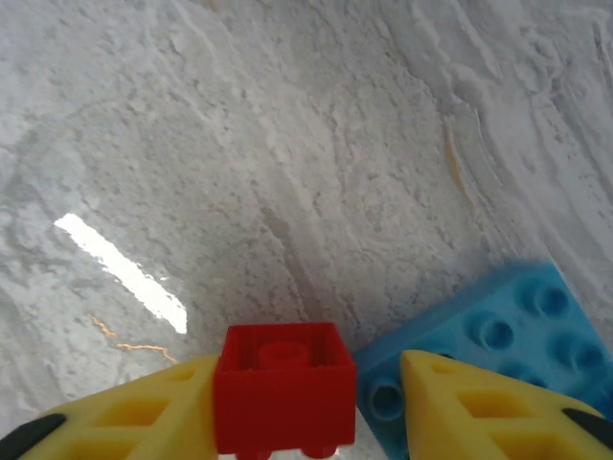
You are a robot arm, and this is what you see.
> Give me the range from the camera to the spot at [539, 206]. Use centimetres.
Approx. 11.6 centimetres.
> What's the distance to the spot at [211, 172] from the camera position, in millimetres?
Approx. 109 millimetres.
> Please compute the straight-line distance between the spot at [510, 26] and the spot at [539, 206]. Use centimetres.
Approx. 5.5 centimetres.
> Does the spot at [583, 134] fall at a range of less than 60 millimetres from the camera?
No.
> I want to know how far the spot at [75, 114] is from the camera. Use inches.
Approx. 4.2 inches.
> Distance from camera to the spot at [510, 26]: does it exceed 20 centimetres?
No.
